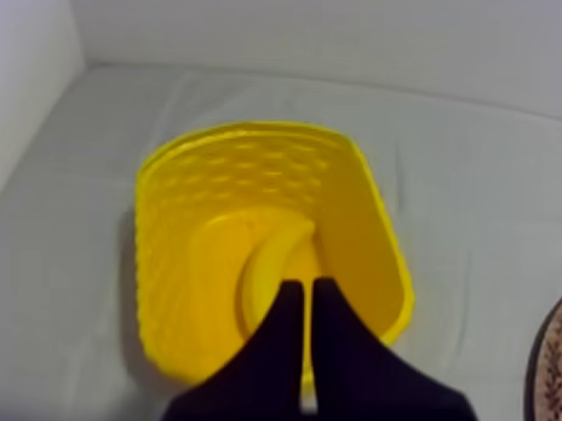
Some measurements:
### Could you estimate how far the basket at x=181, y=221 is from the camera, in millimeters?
The depth is 448 mm.

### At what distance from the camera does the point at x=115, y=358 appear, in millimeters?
It's 401 mm away.

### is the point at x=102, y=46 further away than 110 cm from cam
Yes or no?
no

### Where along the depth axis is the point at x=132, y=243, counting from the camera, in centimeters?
Depth: 47.8 cm.

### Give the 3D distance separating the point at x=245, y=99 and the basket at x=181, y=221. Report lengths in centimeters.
Estimated: 23.9 cm.

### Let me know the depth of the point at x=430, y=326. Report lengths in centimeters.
The camera is 42.8 cm from the point at x=430, y=326.

